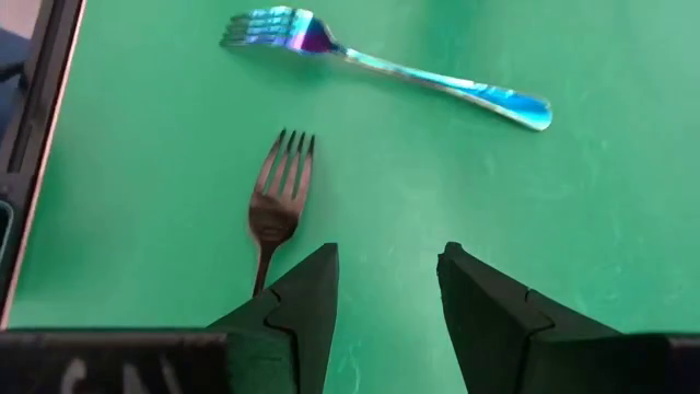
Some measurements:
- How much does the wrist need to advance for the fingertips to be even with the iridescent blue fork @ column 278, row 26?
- 13.1 centimeters more.
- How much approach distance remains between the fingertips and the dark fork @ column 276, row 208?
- 6.8 centimeters or so.
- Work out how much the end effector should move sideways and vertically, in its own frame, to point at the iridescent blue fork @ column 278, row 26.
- Go 5.5 centimeters to the left and 7.7 centimeters up.
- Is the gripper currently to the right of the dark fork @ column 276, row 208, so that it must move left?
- yep
